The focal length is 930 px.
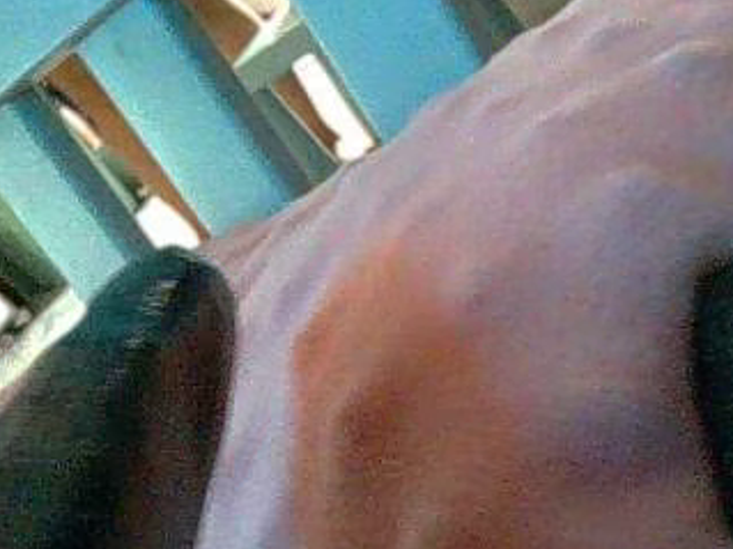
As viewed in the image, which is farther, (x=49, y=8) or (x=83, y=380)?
(x=49, y=8)

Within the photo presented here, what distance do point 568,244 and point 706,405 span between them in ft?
0.070

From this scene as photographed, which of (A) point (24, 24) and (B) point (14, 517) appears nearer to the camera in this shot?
(B) point (14, 517)

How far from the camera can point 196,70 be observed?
32.7cm

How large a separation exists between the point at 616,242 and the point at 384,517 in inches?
1.46

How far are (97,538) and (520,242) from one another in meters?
0.056

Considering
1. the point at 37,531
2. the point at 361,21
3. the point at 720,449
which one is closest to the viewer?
the point at 37,531

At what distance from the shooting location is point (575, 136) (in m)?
0.112

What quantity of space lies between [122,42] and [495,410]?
0.264 meters

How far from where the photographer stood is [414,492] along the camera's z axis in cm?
9.7

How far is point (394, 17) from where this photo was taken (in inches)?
10.73

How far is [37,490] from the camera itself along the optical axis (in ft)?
0.217

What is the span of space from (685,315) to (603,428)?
14 millimetres

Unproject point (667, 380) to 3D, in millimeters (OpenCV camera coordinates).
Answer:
(29, 10, 90)

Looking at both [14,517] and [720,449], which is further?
[720,449]

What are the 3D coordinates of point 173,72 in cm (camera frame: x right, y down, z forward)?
(-6.8, -7.1, 32.5)

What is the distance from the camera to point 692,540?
0.085 meters

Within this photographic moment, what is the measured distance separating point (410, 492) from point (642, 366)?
0.088 feet

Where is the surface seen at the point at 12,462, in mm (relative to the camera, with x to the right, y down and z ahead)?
(-25, 14, 68)

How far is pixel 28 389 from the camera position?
7.6 cm

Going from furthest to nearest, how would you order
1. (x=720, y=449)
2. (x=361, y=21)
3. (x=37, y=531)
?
(x=361, y=21) → (x=720, y=449) → (x=37, y=531)

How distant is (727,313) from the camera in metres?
0.089

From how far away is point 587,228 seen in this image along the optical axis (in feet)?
0.324
